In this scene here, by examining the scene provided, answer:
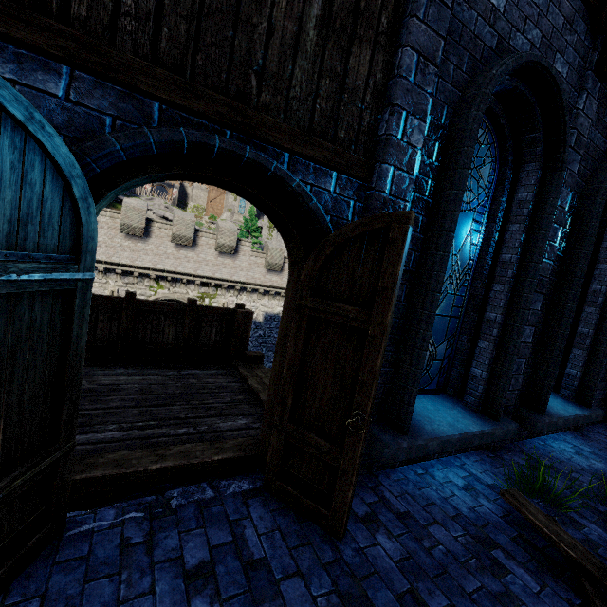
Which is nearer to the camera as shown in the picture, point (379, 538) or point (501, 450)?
point (379, 538)

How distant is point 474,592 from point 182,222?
21.9 metres

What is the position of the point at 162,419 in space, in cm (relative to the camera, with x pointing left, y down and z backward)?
(173, 143, -373)

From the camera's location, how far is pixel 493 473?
390 cm

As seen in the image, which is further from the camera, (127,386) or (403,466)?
(127,386)

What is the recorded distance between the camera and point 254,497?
9.09ft

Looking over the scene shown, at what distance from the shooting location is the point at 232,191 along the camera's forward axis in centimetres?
261

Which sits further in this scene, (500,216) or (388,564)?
(500,216)

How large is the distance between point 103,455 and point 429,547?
3004mm

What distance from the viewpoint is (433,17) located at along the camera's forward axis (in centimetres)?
265

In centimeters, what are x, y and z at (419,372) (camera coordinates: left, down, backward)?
(-118, 70, -309)

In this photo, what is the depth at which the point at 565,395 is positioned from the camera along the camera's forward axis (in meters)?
5.67

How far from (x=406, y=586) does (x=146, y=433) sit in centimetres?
283

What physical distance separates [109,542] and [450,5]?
5125mm

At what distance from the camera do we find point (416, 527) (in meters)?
2.77

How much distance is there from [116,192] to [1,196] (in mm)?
805

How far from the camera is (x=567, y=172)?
161 inches

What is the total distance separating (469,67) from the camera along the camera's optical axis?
119 inches

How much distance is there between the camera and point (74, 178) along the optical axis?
1674 millimetres

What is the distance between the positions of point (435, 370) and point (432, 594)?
258cm

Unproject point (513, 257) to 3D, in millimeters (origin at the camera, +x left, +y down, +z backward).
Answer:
(-2715, -594, -3922)

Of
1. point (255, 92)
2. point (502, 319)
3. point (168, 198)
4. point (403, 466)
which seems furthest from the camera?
point (168, 198)

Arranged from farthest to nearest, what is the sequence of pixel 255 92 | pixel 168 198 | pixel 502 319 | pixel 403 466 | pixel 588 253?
1. pixel 168 198
2. pixel 588 253
3. pixel 502 319
4. pixel 403 466
5. pixel 255 92
